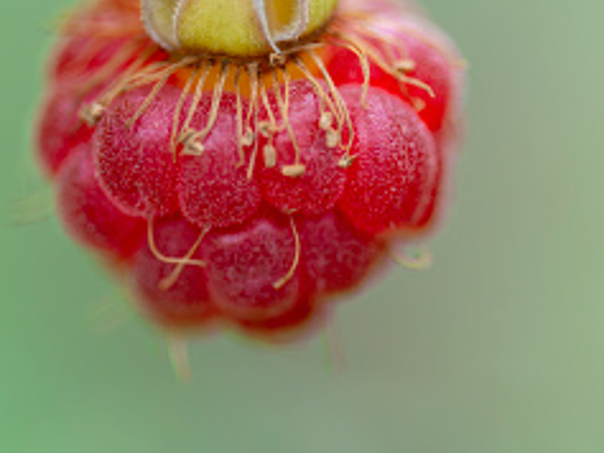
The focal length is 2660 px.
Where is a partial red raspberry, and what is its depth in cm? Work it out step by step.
Pixel: (248, 161)
Edge pixels: (44, 166), (452, 151)
Size in pixels = sqrt((452 - 44)^2 + (166 - 151)^2) = 408 px
Actual size ≈ 1.6 cm
Depth = focal length * actual size / size in pixels = 2660 * 1.6 / 408 = 10.4 cm
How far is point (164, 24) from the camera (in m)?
0.106
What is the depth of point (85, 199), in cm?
10.5
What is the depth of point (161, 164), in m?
0.103
